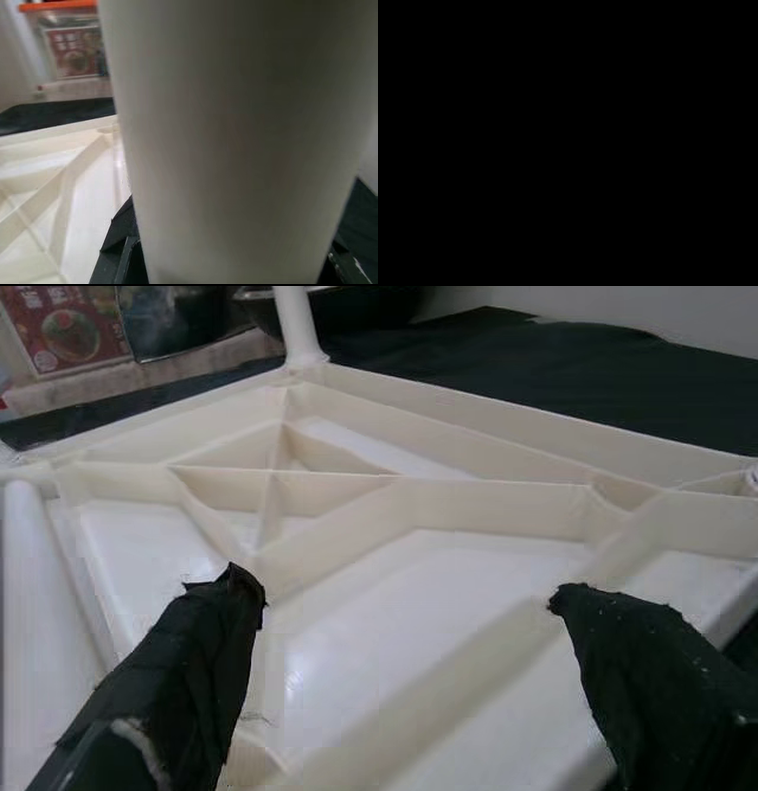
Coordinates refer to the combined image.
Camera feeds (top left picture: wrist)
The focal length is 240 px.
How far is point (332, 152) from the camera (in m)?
0.046
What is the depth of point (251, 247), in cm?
5.6
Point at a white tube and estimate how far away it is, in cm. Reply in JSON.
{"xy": [235, 142], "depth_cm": 4.4}
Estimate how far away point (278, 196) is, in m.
0.049
